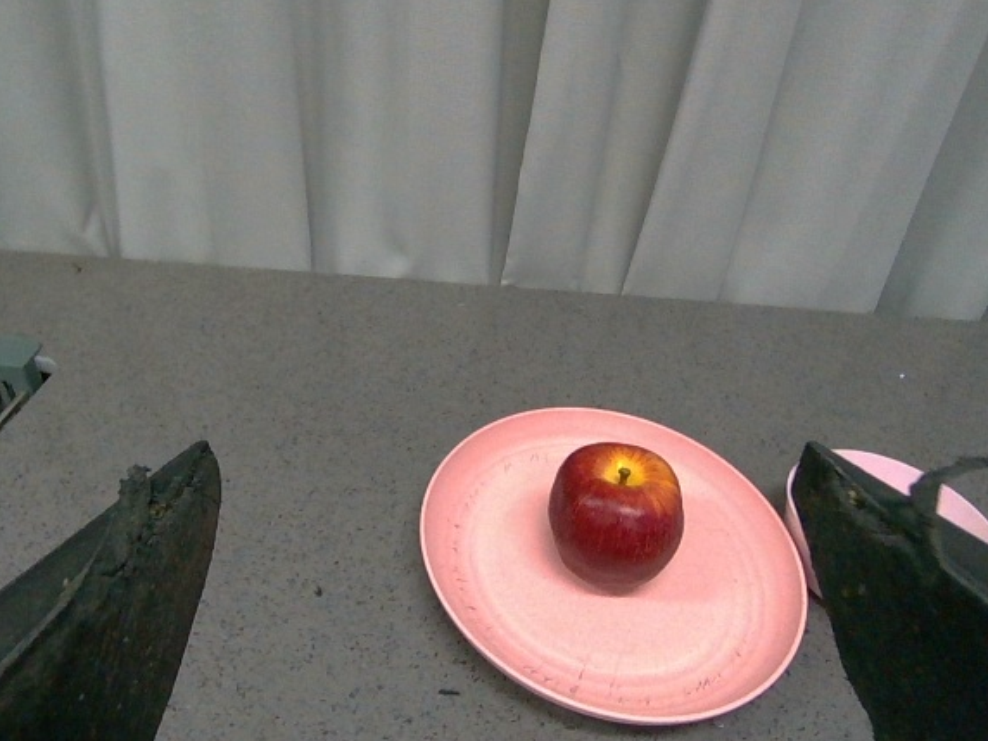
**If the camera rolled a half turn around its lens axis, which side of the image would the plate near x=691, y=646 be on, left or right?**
Left

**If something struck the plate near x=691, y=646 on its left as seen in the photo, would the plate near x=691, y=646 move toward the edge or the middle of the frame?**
The edge

